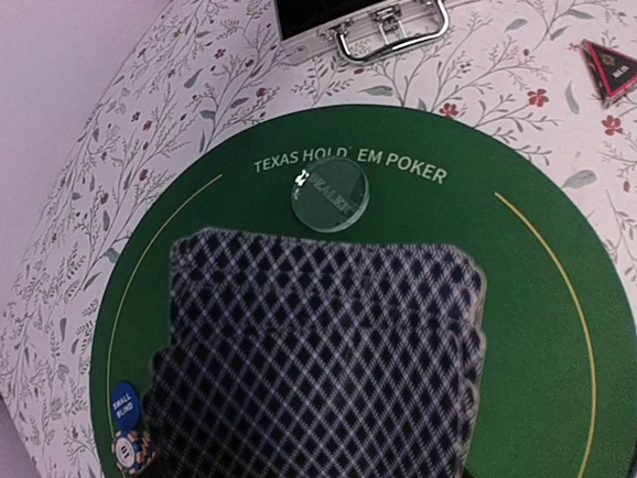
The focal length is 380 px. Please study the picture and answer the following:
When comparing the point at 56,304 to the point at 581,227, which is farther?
the point at 56,304

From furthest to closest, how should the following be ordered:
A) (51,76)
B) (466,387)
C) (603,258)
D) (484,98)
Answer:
(51,76)
(484,98)
(603,258)
(466,387)

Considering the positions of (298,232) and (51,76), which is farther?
(51,76)

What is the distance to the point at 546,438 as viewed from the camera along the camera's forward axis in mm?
180

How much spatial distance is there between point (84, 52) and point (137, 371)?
1.553 ft

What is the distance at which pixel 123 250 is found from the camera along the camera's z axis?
0.368 meters

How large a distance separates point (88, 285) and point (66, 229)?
0.383ft

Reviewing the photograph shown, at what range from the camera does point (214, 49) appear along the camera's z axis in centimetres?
41.3

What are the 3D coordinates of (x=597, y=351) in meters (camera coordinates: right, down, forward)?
(0.173, 0.070, 0.182)

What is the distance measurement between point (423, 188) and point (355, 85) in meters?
0.120

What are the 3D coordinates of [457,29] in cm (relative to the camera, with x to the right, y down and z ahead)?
(12.7, -18.7, 28.6)

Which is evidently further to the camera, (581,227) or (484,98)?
(484,98)

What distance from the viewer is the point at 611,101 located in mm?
216

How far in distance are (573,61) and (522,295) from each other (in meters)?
0.199

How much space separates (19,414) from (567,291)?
667mm

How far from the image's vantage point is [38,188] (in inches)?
18.55

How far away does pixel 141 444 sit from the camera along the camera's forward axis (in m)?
0.264

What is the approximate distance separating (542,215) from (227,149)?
0.908ft

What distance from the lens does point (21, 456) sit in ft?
1.298

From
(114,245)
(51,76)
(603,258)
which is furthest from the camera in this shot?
(51,76)

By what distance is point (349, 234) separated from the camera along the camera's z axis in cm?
27.1

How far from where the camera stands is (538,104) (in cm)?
24.1

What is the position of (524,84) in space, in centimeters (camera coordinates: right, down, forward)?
(16.3, -12.0, 24.9)
